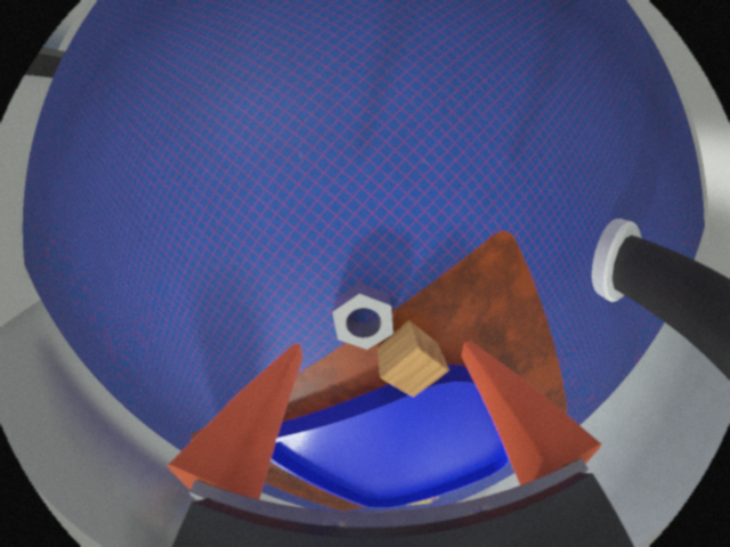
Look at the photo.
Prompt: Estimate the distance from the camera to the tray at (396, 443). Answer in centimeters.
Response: Its depth is about 24.4 centimetres.

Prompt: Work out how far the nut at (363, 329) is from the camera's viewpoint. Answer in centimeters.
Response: It's 17.7 centimetres away.

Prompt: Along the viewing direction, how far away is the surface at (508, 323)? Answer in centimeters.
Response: The camera is 19.1 centimetres from the surface at (508, 323).

